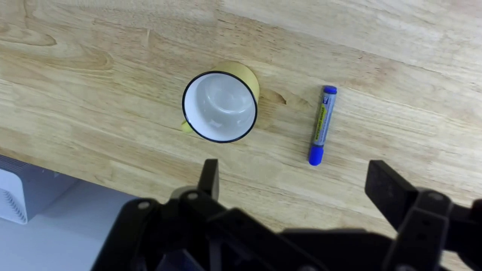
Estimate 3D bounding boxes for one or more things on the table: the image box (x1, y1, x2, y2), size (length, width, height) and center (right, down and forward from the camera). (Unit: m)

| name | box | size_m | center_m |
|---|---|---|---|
| yellow enamel mug | [182, 61, 259, 143] | [0.146, 0.097, 0.087] | [-0.031, -0.033, 0.397] |

